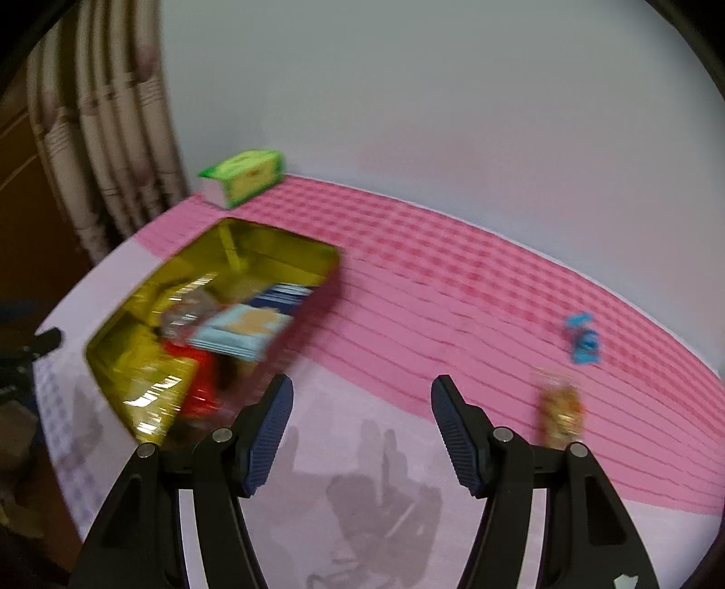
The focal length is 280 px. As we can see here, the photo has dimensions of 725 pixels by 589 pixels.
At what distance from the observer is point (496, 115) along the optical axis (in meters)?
0.267

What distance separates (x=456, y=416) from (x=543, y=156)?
14.23 inches

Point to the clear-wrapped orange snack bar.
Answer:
(561, 410)

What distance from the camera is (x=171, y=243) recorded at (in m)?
0.355

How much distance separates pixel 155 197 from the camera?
26.61 inches

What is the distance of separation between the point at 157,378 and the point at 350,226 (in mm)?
299

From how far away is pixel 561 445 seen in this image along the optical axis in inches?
6.19

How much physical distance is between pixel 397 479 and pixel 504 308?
0.681 ft

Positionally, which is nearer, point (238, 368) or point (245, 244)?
point (238, 368)

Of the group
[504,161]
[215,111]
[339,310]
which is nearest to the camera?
[339,310]

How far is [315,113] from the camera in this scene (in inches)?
15.35

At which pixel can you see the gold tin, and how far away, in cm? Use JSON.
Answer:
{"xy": [272, 247], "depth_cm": 30.2}

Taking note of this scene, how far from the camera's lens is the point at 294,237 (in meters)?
0.274

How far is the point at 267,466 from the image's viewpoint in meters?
0.075

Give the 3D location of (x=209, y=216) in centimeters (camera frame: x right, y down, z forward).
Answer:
(-25.4, -15.1, 40.2)

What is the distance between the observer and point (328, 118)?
0.388m

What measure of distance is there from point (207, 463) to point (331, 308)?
0.205m

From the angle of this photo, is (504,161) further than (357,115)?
No

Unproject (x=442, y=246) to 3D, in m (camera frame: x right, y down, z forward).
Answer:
(0.105, -0.078, 0.345)
